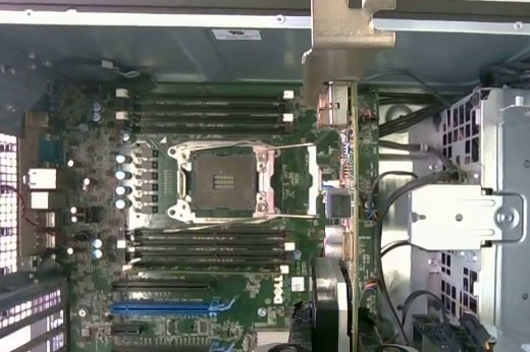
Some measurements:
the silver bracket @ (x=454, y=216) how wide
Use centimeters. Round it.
approximately 5 centimeters
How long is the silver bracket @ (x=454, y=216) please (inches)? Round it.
approximately 3 inches
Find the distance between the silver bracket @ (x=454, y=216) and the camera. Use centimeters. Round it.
approximately 30 centimeters
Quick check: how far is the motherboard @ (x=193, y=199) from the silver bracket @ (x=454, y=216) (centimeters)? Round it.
approximately 23 centimeters
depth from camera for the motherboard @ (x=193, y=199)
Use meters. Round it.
approximately 0.37 meters
